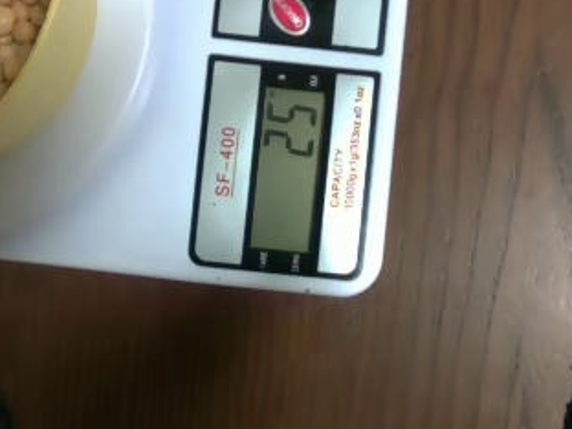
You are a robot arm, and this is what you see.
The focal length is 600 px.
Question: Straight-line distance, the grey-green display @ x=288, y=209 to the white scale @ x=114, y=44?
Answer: Approximately 7.5 centimeters.

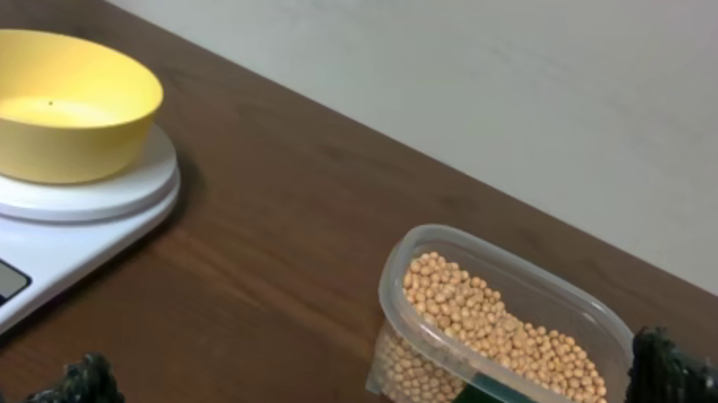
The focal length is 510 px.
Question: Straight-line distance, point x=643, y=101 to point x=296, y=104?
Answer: Approximately 37.4 centimeters.

